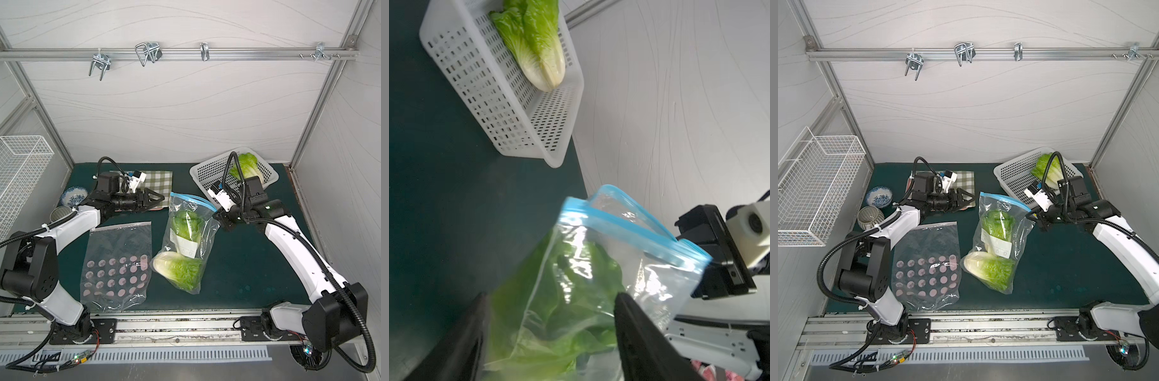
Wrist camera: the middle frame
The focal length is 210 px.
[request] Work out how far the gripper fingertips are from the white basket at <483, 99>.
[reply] ~25.6 centimeters.
